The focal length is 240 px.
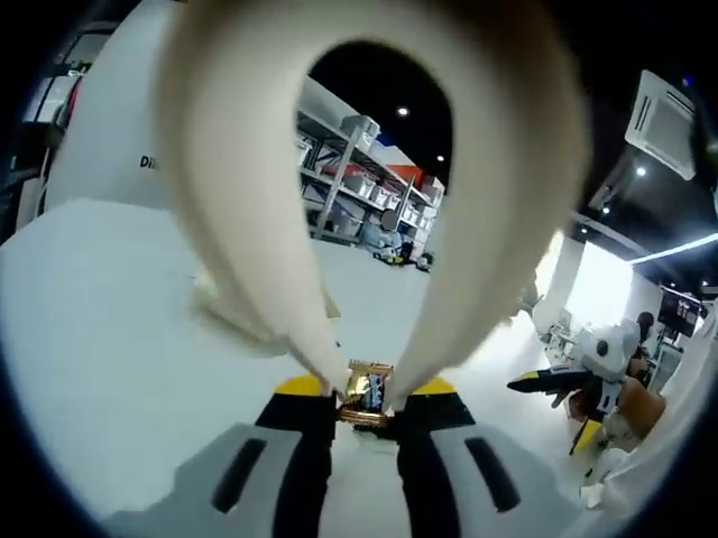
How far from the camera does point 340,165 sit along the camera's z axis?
2419mm

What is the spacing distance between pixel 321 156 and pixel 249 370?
3151 mm

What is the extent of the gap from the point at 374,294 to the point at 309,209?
101.79 inches

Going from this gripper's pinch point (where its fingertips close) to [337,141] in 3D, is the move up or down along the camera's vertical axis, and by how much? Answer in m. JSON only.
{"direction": "up", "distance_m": 1.609}

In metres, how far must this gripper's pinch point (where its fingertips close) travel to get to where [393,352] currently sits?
0.216

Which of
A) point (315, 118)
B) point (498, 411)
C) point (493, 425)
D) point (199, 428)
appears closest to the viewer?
point (199, 428)

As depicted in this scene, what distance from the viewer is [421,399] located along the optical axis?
77 mm

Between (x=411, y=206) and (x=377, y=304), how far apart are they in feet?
12.546

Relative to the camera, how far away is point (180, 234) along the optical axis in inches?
18.00

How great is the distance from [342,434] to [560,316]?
5763mm

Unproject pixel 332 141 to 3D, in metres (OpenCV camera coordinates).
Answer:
(-0.398, -1.599, 2.652)

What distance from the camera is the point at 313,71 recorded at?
2.111 m

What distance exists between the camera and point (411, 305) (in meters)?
0.617

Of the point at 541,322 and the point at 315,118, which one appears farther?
the point at 541,322

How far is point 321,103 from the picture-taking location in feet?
8.127

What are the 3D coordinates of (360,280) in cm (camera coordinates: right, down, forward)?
(-1.1, 3.3, 68.8)

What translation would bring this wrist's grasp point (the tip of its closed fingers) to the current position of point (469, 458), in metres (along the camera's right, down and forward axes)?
(0.030, -0.001, -0.082)

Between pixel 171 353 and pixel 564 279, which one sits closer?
pixel 171 353

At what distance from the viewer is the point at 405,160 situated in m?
4.279

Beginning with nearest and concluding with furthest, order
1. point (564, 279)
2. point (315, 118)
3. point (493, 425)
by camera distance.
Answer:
point (493, 425) → point (315, 118) → point (564, 279)

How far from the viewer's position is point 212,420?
115mm

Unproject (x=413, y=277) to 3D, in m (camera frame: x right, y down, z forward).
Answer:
(0.234, 0.038, 1.120)

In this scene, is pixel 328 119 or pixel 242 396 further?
pixel 328 119

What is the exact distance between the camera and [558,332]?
3649 mm

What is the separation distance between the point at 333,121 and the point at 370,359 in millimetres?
3233

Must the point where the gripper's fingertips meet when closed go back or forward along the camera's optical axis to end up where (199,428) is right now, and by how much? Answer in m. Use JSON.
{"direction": "back", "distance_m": 0.022}

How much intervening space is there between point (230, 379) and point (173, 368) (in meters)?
0.054
